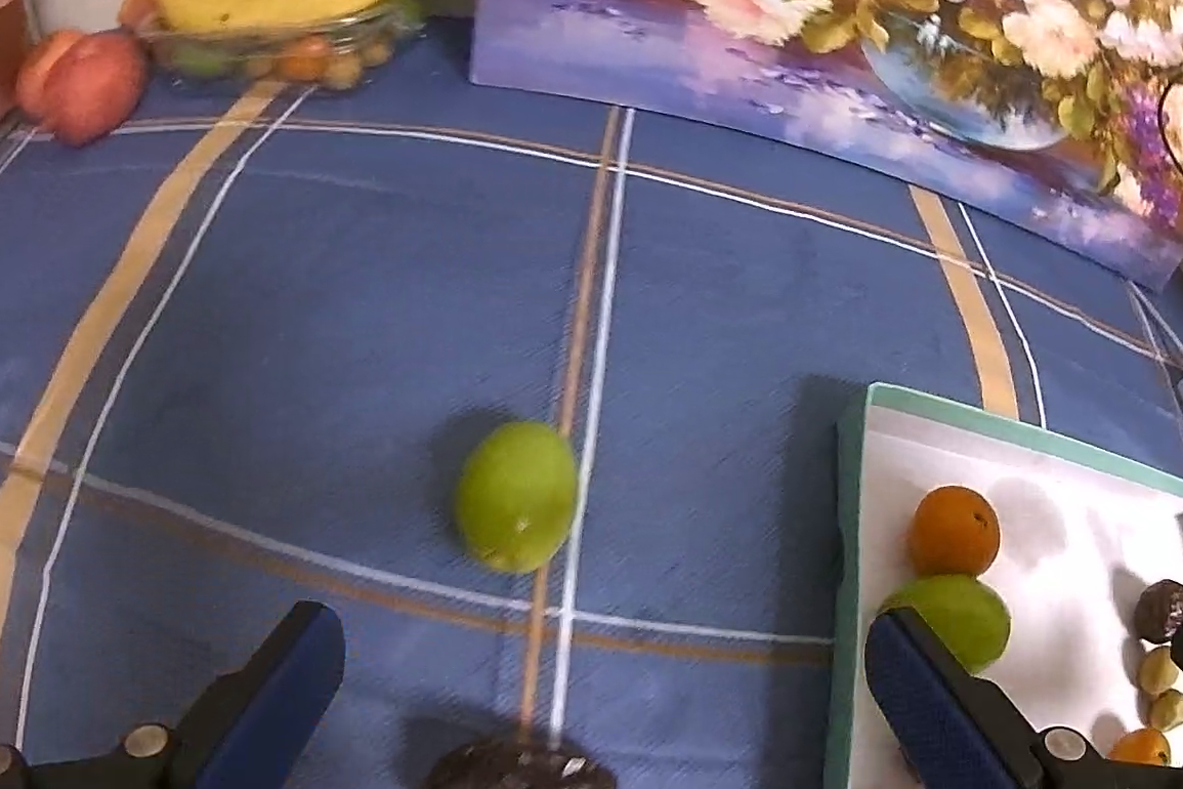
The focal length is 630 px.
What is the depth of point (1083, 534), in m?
0.245
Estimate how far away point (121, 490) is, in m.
0.187
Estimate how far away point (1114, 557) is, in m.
0.241
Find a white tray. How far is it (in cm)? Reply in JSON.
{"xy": [1092, 526], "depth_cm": 24.9}
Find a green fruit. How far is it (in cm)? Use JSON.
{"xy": [517, 489], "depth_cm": 18.5}
